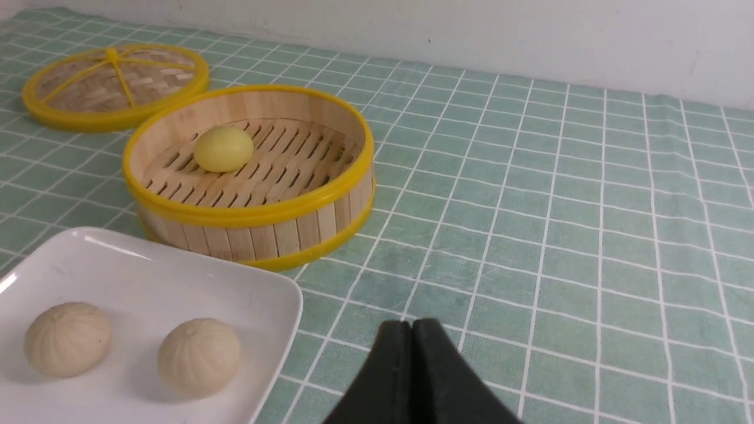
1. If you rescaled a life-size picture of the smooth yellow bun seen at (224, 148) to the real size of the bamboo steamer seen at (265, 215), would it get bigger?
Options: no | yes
yes
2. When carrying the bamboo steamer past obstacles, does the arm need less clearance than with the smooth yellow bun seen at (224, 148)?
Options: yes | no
no
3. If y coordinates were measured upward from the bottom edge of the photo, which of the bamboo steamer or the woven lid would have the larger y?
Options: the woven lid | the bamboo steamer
the woven lid
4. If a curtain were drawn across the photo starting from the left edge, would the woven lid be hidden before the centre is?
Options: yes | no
yes
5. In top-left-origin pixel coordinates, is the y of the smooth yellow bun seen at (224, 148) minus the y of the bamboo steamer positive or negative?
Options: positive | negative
negative
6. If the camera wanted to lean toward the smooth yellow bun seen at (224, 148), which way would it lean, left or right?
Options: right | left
left
